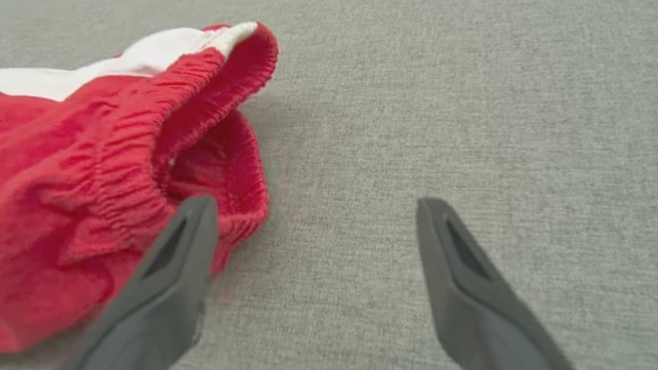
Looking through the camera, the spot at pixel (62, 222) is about 14.4 centimeters away.
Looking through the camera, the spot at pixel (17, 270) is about 14.3 centimeters away.
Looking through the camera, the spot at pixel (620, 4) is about 23.5 centimeters away.
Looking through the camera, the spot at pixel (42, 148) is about 15.6 centimeters away.
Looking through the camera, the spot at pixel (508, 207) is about 16.8 centimeters away.
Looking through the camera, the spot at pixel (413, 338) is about 14.5 centimeters away.
